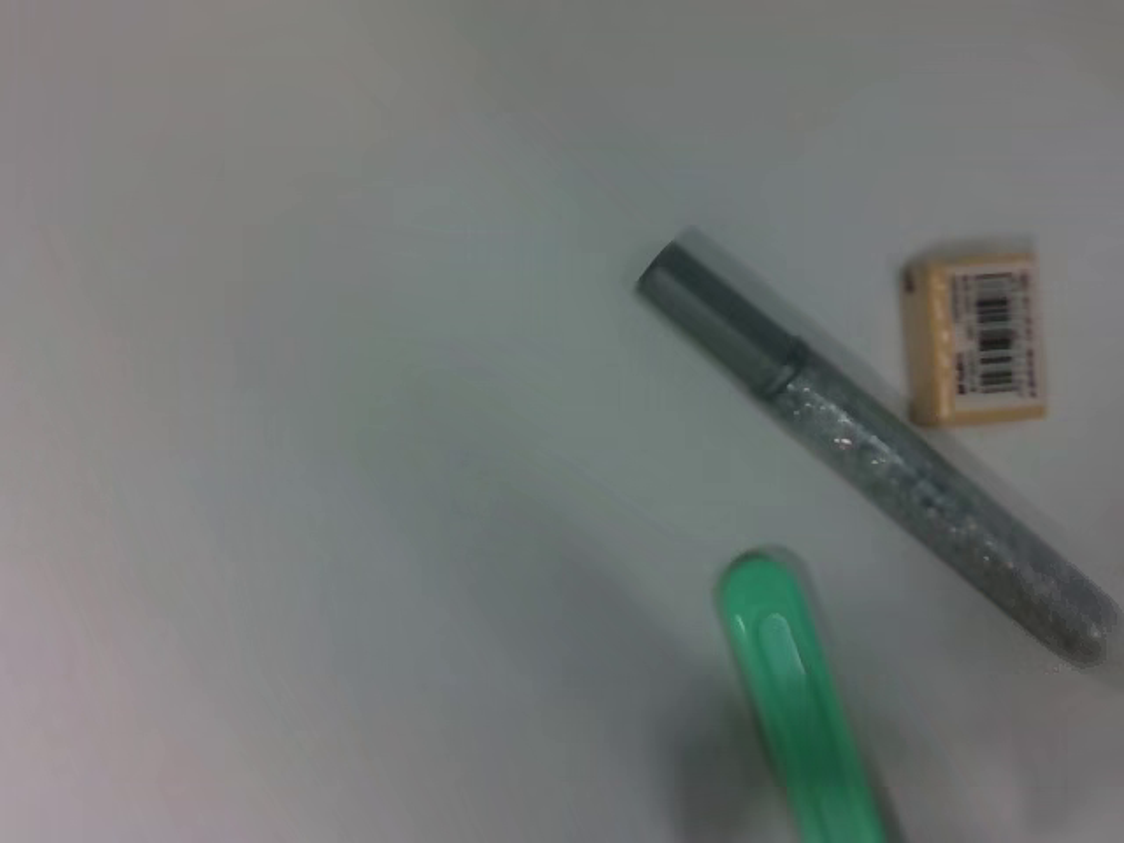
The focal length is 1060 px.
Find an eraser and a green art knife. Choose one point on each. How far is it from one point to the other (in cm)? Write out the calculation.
Eraser: at (979, 336), depth ~ 19.9 cm
Green art knife: at (799, 705), depth ~ 20.0 cm
Offset in the image plane ~ 7.6 cm
Depth offset = 20.0 - 19.9 = 0.1 cm
Distance = sqrt(offset in the image plane**2 + depth offset**2) = sqrt(7.6**2 + 0.1**2) = 7.6 cm
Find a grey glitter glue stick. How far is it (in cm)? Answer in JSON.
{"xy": [879, 471], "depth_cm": 19.7}
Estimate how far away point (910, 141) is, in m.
0.21
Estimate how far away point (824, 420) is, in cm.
19.6
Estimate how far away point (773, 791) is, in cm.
20.8
